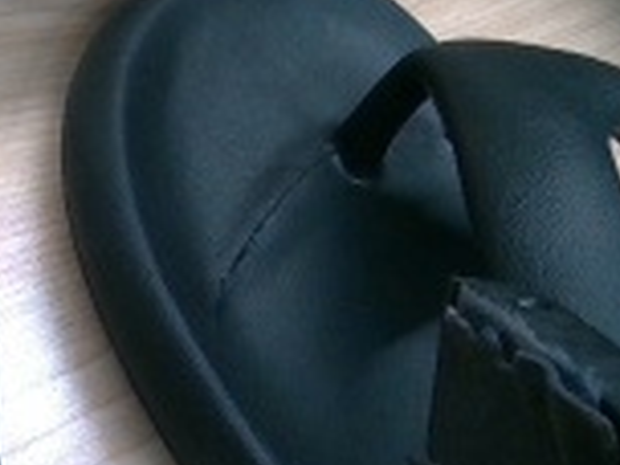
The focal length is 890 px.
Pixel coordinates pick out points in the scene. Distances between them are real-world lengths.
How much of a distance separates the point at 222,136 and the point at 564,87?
0.205 ft

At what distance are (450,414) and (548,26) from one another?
0.201 m

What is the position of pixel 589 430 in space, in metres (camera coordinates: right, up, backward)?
(0.024, -0.017, -0.081)

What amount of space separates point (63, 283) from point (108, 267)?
0.62 inches

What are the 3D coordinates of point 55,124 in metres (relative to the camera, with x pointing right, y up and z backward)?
(-0.054, 0.023, -0.185)

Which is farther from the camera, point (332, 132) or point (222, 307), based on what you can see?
point (332, 132)

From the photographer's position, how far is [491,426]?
0.097m

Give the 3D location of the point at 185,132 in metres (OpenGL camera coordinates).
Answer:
(-0.025, 0.020, -0.176)

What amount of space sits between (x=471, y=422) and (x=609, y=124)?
81 millimetres

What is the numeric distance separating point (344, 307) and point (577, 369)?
0.305 ft

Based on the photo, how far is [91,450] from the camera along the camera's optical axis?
0.502ft

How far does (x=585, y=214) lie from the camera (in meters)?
0.149

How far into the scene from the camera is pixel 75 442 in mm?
152

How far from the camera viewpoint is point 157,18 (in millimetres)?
186

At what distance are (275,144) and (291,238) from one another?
22 millimetres

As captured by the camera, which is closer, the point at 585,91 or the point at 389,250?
the point at 585,91

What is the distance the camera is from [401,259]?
0.190 meters

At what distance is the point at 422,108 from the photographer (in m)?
0.207

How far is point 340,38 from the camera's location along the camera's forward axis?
21.0cm

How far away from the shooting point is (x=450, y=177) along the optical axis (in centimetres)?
20.3
